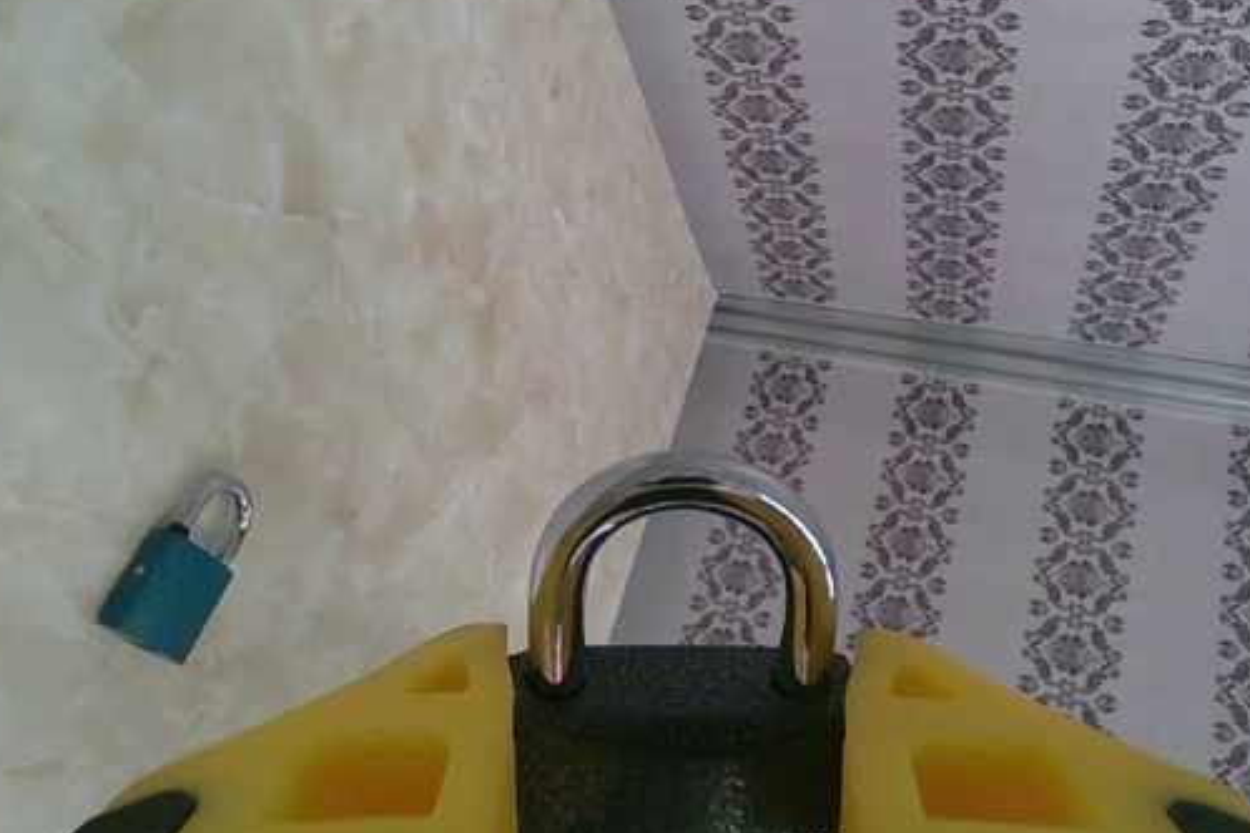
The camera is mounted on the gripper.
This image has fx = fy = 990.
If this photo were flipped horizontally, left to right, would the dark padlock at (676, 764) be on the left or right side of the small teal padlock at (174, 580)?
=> left
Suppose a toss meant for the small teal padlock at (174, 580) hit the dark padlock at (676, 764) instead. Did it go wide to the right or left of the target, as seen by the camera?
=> right
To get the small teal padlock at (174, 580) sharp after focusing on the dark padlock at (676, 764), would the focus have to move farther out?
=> yes
